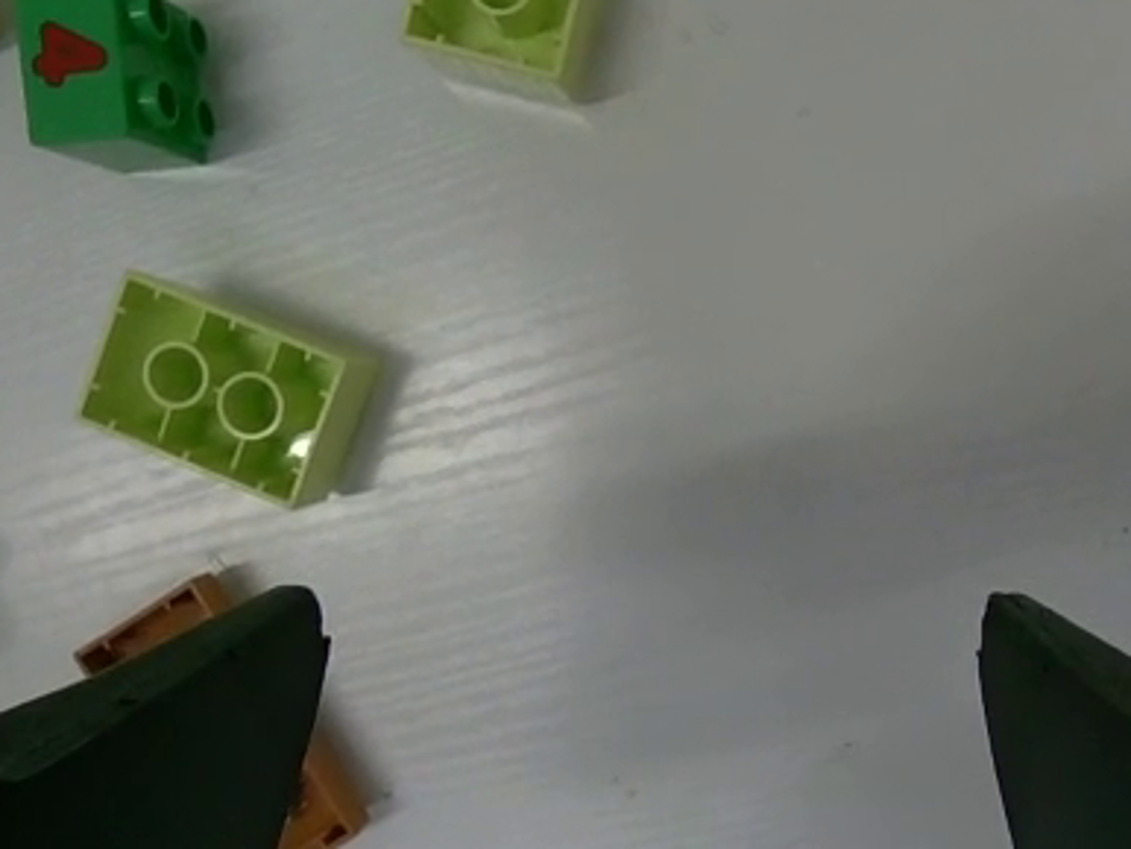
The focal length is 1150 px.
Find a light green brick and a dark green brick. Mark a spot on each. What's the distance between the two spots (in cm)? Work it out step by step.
Light green brick: pixel (244, 399), depth ~ 22.8 cm
Dark green brick: pixel (115, 57), depth ~ 20.8 cm
Offset across the image ~ 6.4 cm
Depth offset = 22.8 - 20.8 = 2.0 cm
Distance = sqrt(offset across the image**2 + depth offset**2) = sqrt(6.4**2 + 2.0**2) = 6.7 cm
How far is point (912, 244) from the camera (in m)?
0.234
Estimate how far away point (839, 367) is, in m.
0.237
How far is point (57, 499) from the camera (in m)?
0.248
